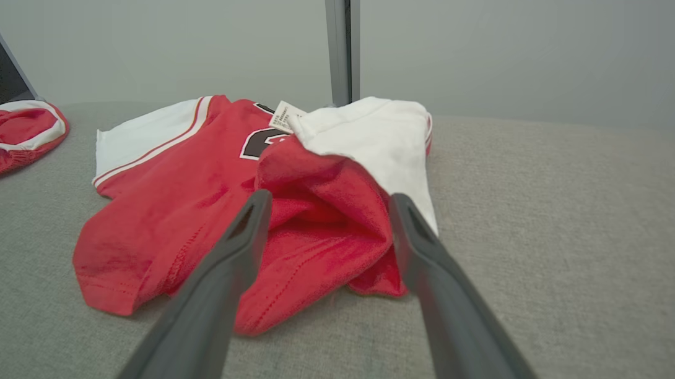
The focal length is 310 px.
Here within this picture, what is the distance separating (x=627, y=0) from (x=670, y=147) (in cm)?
31.9

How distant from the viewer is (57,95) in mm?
896

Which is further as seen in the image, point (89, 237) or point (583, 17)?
point (583, 17)

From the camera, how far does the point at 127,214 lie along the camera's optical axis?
19.5cm

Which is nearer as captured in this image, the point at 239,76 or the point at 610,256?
the point at 610,256

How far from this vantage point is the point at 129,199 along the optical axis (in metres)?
0.206

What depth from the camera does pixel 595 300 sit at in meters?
0.164

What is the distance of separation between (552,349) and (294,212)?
0.494 feet

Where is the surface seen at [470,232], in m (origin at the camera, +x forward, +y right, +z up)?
(0.206, 0.089, -0.029)

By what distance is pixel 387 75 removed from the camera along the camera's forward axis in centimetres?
62.5

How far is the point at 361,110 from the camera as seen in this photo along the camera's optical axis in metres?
0.233

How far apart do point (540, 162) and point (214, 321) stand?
0.960 ft

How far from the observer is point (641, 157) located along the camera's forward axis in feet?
0.895

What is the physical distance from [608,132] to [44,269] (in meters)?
0.526

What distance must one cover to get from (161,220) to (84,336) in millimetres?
75

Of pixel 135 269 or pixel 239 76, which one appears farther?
pixel 239 76

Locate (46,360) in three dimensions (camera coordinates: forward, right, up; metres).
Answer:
(0.155, -0.157, -0.093)

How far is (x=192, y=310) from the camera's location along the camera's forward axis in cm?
6.4

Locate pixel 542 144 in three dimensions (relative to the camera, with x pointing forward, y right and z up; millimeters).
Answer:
(298, 201, 45)

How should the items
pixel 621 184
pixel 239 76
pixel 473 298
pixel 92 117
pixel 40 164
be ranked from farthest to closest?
pixel 239 76, pixel 92 117, pixel 40 164, pixel 621 184, pixel 473 298

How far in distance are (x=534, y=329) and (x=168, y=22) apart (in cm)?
83.1

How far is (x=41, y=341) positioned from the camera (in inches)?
6.39

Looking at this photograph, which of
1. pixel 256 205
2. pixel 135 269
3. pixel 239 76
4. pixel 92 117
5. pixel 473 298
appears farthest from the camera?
pixel 239 76
